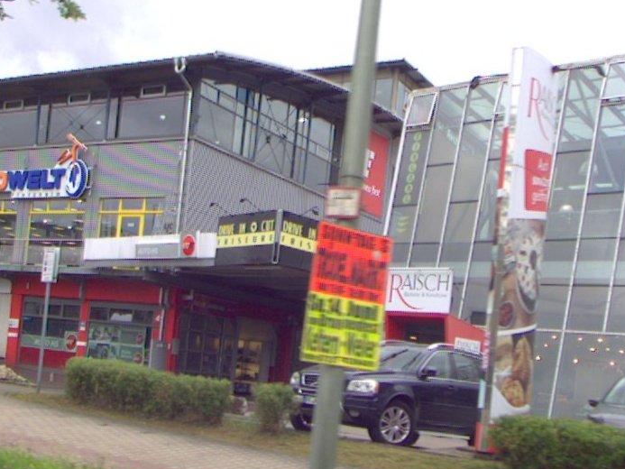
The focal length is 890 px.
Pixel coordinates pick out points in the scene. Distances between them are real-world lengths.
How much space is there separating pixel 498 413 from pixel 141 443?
4.84 meters

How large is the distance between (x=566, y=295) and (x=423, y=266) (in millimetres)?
5553

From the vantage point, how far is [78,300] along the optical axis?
36123 mm

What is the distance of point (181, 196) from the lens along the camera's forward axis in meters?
33.8

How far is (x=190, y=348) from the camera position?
40988 millimetres

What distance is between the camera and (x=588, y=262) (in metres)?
24.8

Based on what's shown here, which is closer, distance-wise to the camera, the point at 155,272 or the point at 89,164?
the point at 155,272

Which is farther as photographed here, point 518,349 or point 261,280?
point 261,280

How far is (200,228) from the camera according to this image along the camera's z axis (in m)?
34.5

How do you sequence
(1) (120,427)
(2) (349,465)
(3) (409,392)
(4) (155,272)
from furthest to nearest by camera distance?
(4) (155,272) → (3) (409,392) → (1) (120,427) → (2) (349,465)

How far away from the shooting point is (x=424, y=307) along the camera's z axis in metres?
25.1

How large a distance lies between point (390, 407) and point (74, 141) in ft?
88.0

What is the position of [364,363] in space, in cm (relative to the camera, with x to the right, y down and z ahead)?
(34, 81, 581)

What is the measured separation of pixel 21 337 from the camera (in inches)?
1477

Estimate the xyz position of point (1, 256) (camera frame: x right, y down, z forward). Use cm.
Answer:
(-1289, 88, 3639)

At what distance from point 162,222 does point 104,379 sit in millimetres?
20839

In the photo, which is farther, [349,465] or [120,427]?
[120,427]

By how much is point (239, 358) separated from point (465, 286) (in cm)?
1667

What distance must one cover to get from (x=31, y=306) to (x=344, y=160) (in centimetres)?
3495

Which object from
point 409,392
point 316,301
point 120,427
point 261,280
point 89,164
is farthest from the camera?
point 89,164

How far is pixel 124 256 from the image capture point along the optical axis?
31776 mm

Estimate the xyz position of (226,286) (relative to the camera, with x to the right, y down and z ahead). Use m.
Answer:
(-3.43, 2.00, 35.16)

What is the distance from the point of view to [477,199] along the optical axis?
91.2ft
